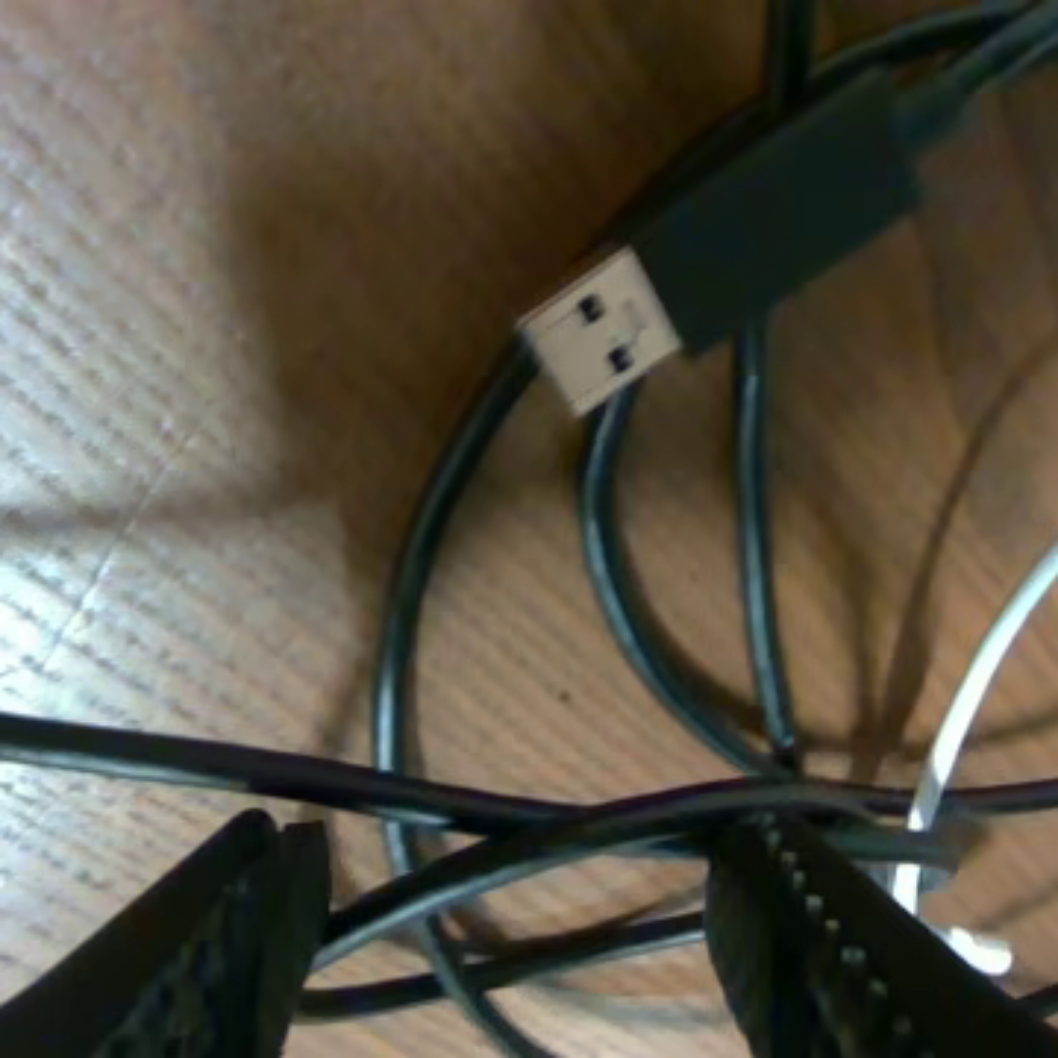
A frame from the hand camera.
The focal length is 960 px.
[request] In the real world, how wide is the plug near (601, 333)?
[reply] 0.5 inches
